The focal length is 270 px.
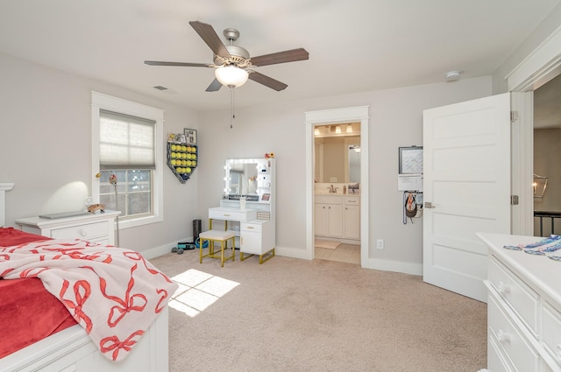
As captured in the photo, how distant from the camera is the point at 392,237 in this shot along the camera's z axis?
364cm

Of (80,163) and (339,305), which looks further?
(80,163)

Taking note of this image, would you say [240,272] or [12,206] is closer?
[12,206]

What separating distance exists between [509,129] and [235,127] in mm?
3609

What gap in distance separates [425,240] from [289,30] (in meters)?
2.72

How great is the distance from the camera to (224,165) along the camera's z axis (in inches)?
184

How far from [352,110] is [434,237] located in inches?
75.8

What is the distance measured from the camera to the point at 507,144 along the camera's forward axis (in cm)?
257

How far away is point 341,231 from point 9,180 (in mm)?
4662

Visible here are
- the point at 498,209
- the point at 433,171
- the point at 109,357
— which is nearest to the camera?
the point at 109,357

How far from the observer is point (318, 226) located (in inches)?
214

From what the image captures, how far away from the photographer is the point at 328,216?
531 cm

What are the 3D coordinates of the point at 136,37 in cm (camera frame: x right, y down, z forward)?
(-121, -125, 228)

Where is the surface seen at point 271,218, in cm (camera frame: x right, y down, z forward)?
(-14, 50, 416)

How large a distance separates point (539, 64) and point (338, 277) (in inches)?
109

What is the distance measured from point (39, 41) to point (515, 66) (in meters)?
4.23

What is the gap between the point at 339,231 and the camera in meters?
5.21

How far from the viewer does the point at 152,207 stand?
4.25m

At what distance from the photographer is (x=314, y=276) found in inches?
136

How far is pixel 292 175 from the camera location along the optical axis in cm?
421

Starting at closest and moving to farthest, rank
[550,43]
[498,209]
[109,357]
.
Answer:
[109,357] < [550,43] < [498,209]

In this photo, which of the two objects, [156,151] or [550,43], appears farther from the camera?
[156,151]

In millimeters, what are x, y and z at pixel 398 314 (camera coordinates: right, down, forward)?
(1075, 1175, 2477)
